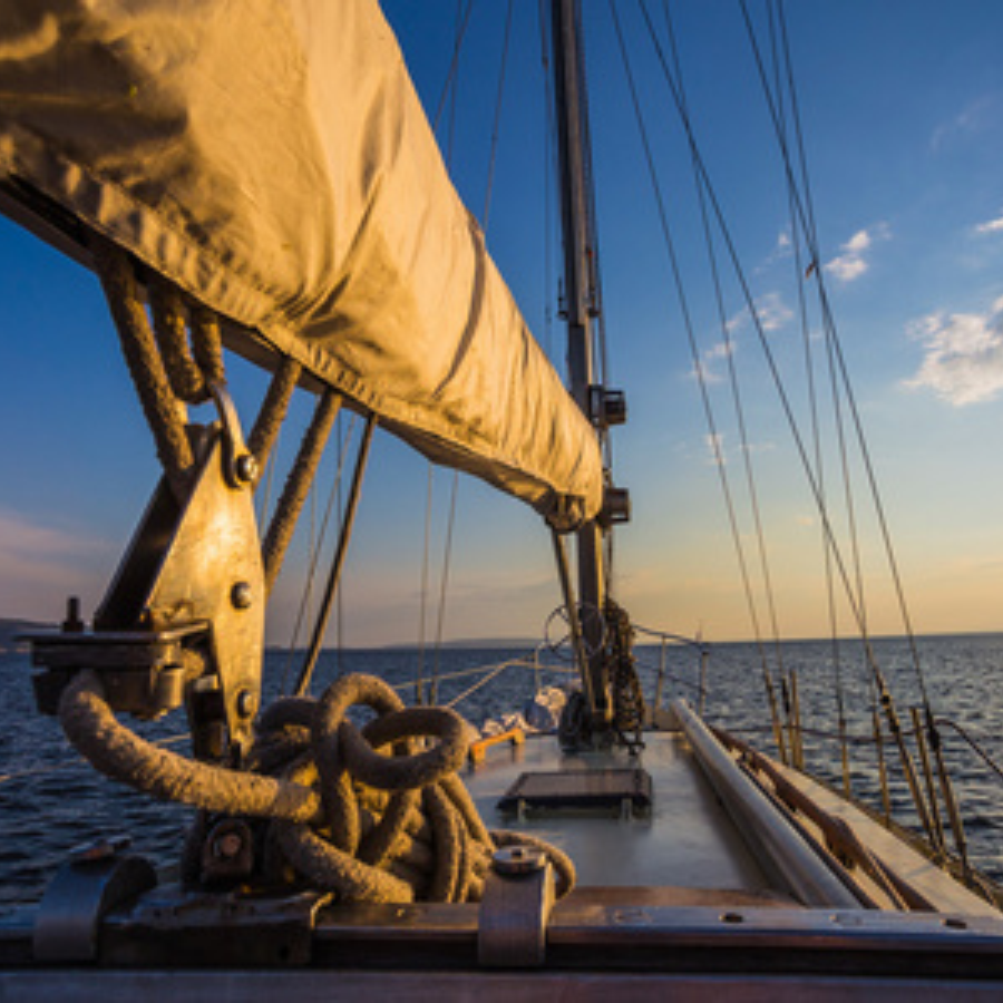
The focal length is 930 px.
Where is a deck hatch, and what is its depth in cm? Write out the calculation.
Pixel: (580, 794)
Edge pixels: (499, 800), (650, 790)
Span in the image = √((650 - 499)² + (800 - 790)²) = 151 px
Real span ≈ 52.0 cm
Depth = focal length × real span / span in the image = 930 × 52.0 / 151 = 320.3 cm
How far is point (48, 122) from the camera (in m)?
0.913
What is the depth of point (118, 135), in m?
0.952
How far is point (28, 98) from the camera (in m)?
0.894
